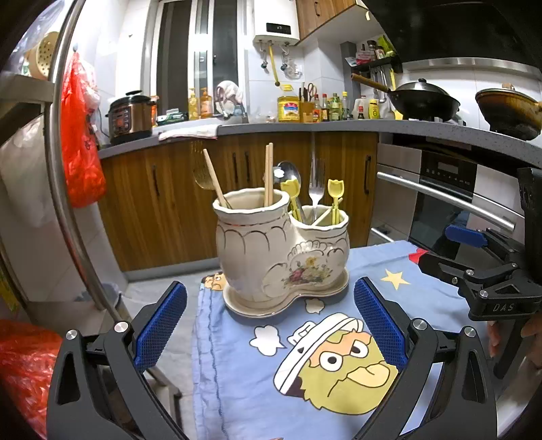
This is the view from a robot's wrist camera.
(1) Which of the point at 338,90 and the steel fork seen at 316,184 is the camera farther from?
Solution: point at 338,90
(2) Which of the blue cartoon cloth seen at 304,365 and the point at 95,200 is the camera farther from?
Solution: point at 95,200
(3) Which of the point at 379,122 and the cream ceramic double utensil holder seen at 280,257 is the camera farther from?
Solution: point at 379,122
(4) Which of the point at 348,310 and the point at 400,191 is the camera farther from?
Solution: point at 400,191
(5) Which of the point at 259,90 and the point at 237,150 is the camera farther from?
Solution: point at 259,90
